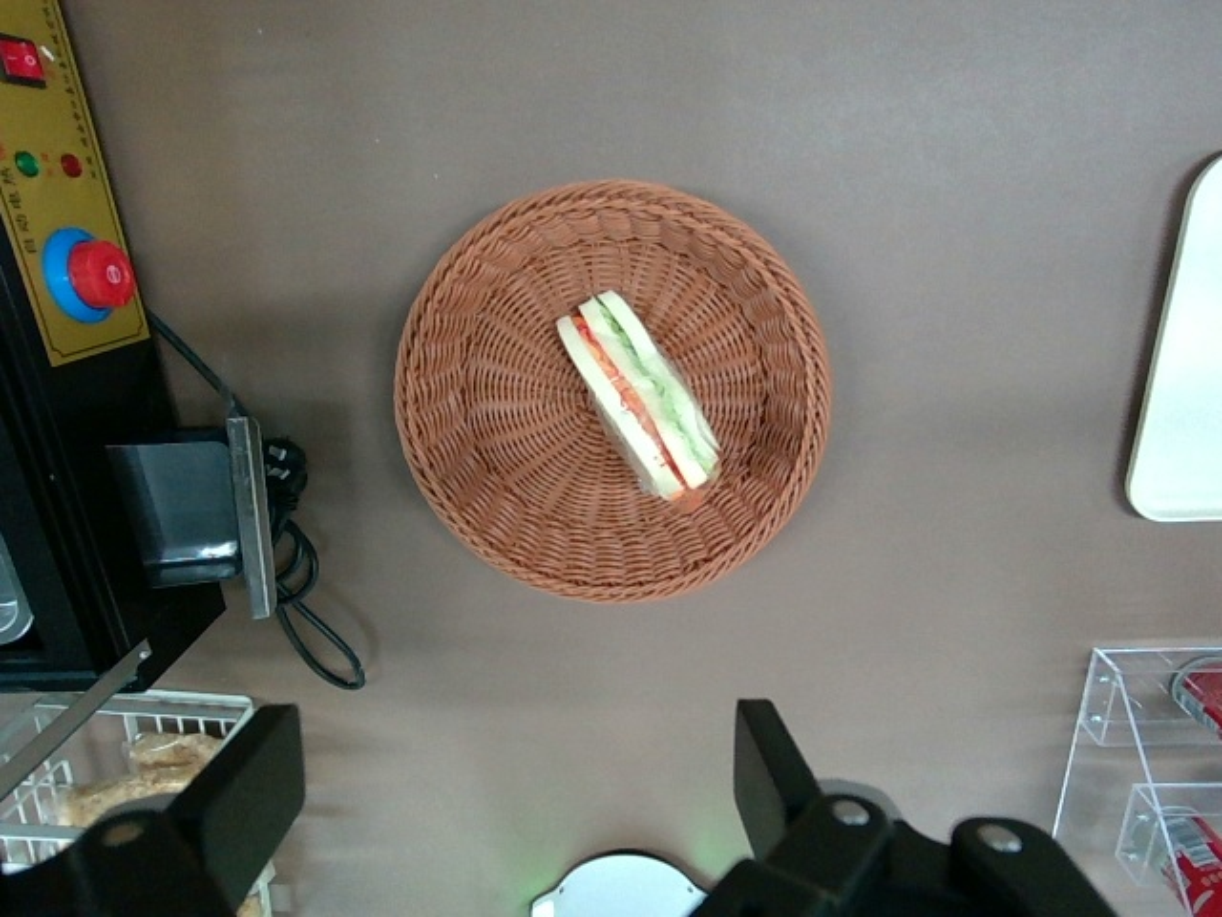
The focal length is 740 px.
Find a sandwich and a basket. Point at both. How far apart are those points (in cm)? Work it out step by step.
Sandwich: at (646, 405), depth ≈ 44.9 cm
Basket: at (516, 463), depth ≈ 55.8 cm
Gap across the image ≈ 9.9 cm
Depth gap = 55.8 - 44.9 = 10.9 cm
Straight-line distance = sqrt(gap across the image^2 + depth gap^2) = sqrt(9.9^2 + 10.9^2) = 14.7 cm
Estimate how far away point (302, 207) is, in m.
0.509
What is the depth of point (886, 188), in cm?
49.3
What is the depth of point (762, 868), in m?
0.089
